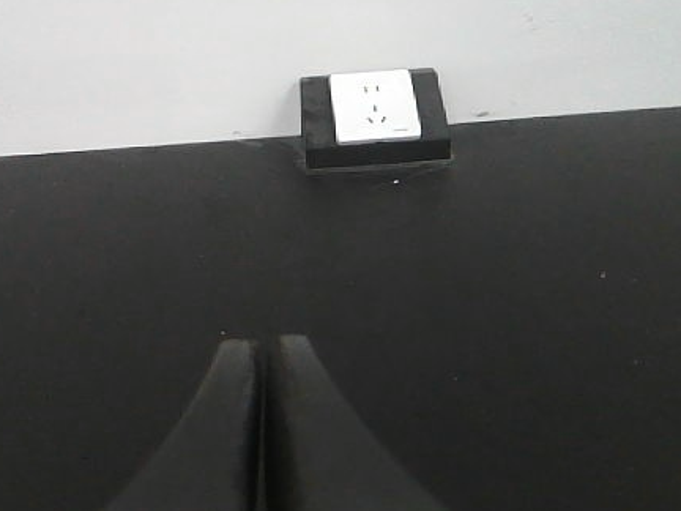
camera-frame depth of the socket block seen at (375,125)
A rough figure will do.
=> The depth is 31 inches.
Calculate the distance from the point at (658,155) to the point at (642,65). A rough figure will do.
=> Estimated: 5 inches.
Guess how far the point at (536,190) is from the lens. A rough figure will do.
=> The camera is 29 inches from the point at (536,190).
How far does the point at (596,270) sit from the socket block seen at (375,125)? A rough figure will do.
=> The distance is about 10 inches.
